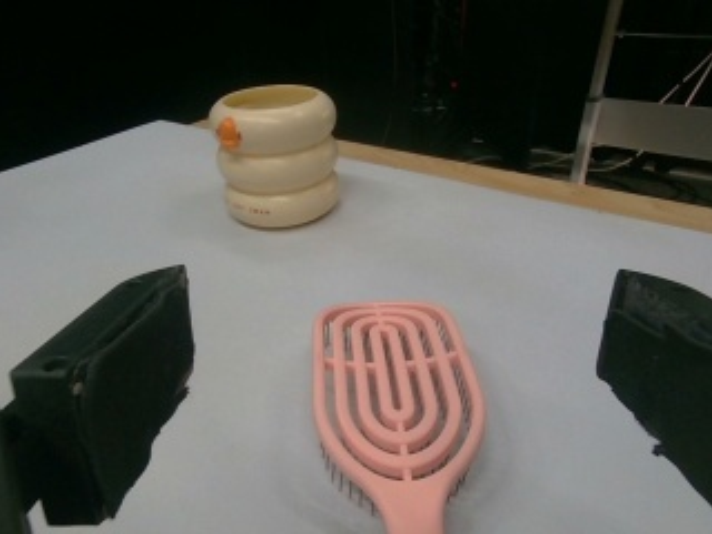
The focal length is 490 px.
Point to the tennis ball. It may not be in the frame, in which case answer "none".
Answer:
none
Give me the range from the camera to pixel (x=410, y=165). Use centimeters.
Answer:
Judging by eye, pixel (x=410, y=165) is 56.4 cm from the camera.
